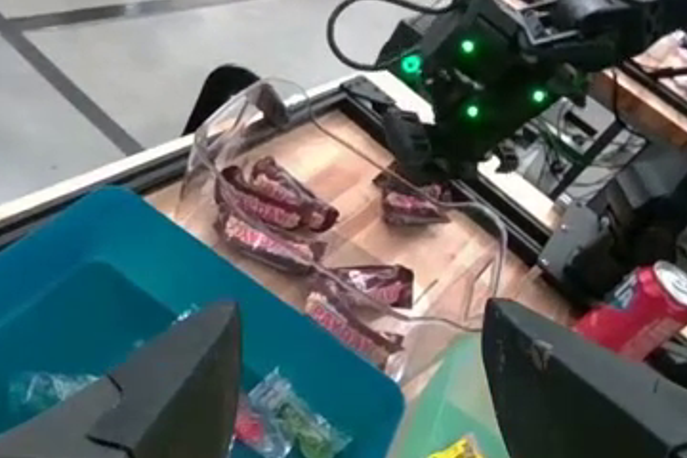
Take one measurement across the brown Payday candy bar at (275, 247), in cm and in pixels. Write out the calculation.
Actual span ≈ 8.9 cm
Opposite edges: (216, 226), (313, 261)
Span in pixels = √((313 − 216)² + (261 − 226)²) = 103 px
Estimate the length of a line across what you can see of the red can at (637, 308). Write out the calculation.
Actual span ≈ 6.2 cm
Opposite edges: (618, 287), (665, 339)
Span in pixels = √((665 − 618)² + (339 − 287)²) = 70 px
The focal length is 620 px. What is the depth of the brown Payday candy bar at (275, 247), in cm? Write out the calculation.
Distance = focal length × actual span / span in pixels = 620 × 8.9 / 103 = 53.6 cm
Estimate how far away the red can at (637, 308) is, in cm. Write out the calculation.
Distance = focal length × actual span / span in pixels = 620 × 6.2 / 70 = 54.9 cm
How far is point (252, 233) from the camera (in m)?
0.533
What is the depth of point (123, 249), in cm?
45.2
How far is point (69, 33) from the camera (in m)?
2.185
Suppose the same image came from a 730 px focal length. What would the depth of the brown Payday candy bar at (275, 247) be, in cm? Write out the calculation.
Distance = focal length × actual span / span in pixels = 730 × 8.9 / 103 = 63.1 cm
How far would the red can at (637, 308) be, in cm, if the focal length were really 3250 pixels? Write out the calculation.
Distance = focal length × actual span / span in pixels = 3250 × 6.2 / 70 = 287.9 cm
